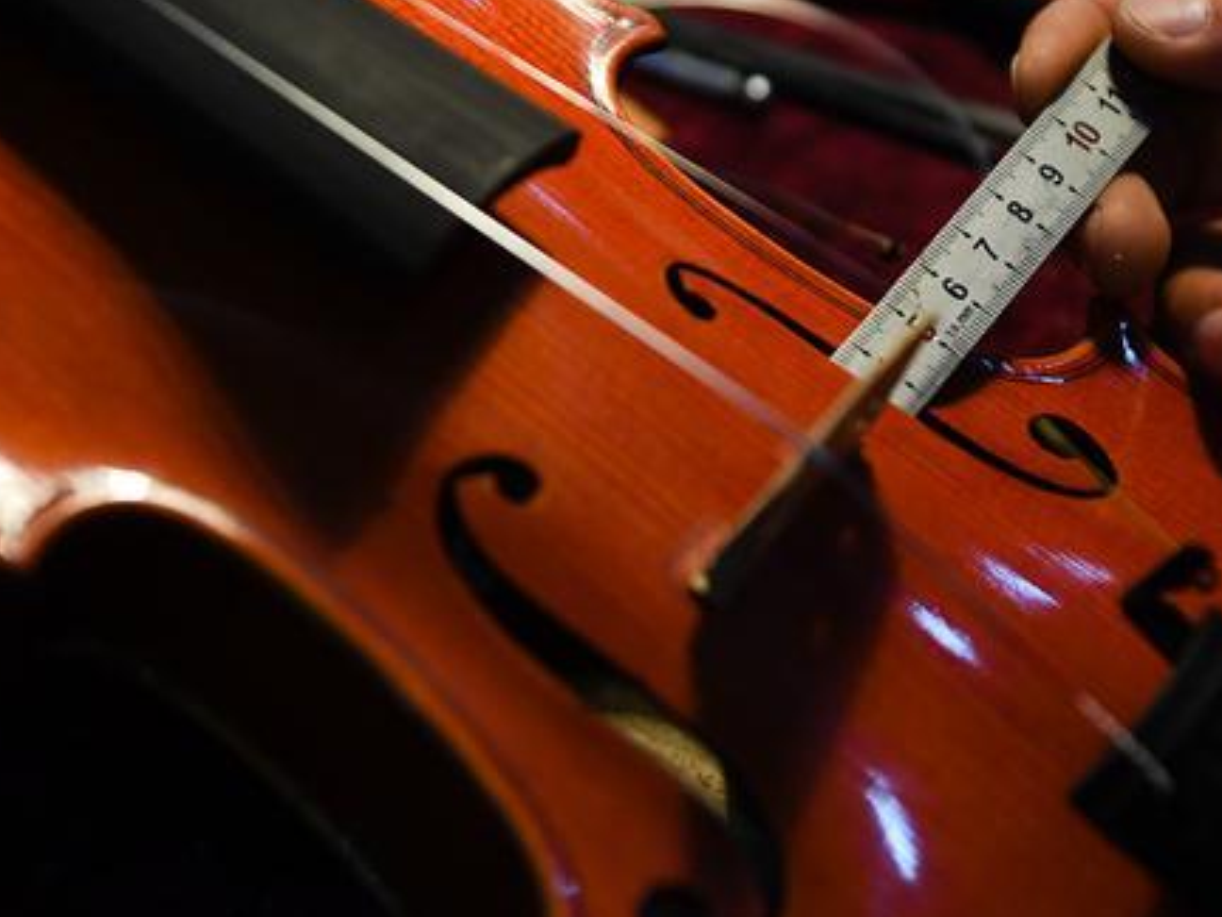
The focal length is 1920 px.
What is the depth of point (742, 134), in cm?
37.2
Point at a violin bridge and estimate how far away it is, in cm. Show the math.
Pixel: (804, 474)
Edge pixels: (697, 598), (926, 324)
Size in pixels = √((926 − 697)² + (598 − 324)²) = 357 px
True size ≈ 4.0 cm
Depth = focal length × true size ÷ size in pixels = 1920 × 4.0 ÷ 357 = 21.5 cm
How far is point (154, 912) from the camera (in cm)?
26.9
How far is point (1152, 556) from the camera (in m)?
0.235
